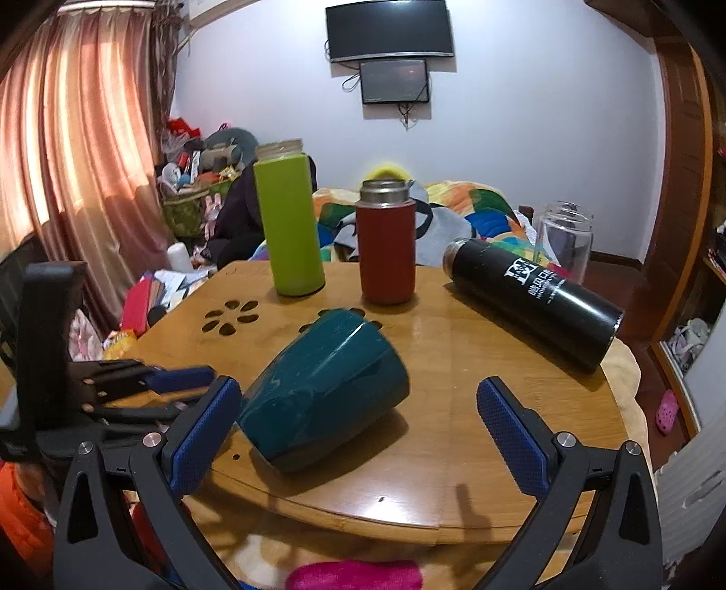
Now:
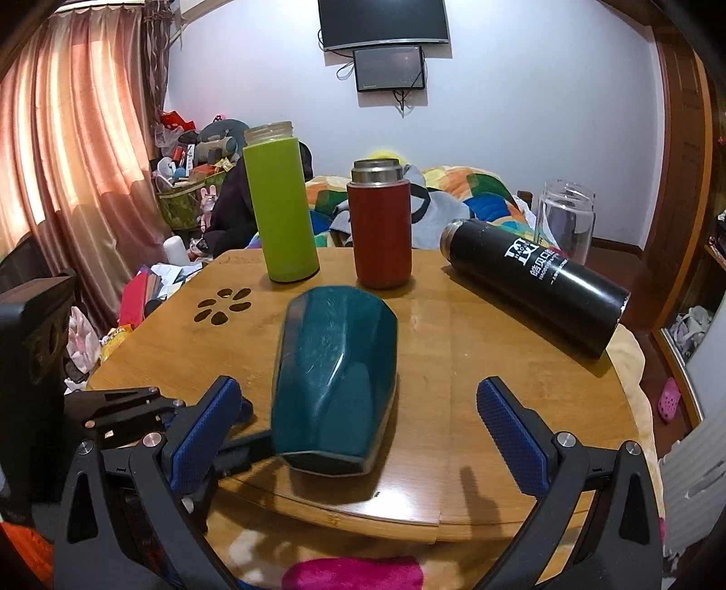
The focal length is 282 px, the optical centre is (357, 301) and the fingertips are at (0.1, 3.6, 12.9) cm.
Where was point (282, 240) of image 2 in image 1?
[290, 255]
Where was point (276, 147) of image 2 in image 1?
[286, 164]
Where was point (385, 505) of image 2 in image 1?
[386, 509]
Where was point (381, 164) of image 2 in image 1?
[389, 186]
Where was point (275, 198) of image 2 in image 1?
[284, 215]
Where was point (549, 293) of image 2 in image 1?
[546, 312]
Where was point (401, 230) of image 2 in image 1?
[406, 250]
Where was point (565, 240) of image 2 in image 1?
[564, 255]
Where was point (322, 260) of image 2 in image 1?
[327, 275]
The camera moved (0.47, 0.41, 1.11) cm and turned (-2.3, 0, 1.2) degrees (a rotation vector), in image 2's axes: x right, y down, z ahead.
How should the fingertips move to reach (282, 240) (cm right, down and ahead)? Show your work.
Same point in image 1: (290, 255)
Lens distortion: small
Without the rotation = (290, 255) rotated by (2.3, 0, -1.2) degrees = (288, 245)
Shift in x = 288 − 282 = 6 px, too small to triangulate
Depth ≈ 29.8 cm
Right of the camera ≈ -8.2 cm
Down from the camera ≈ -6.8 cm
From the fingertips = (right, down, depth) − fingertips = (-8.2, -6.8, 29.8) − (0.1, 3.6, 12.9) = (-8.3, -10.4, 16.9) cm
Is that point where the fingertips would close? no
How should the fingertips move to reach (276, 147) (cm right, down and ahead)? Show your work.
Same point in image 1: (286, 164)
Lens distortion: too large to triangulate
Depth ≈ 24.2 cm
Right of the camera ≈ -8.1 cm
Down from the camera ≈ -15.4 cm
From the fingertips = (right, down, depth) − fingertips = (-8.1, -15.4, 24.2) − (0.1, 3.6, 12.9) = (-8.2, -19.0, 11.3) cm
Is that point where the fingertips would close? no
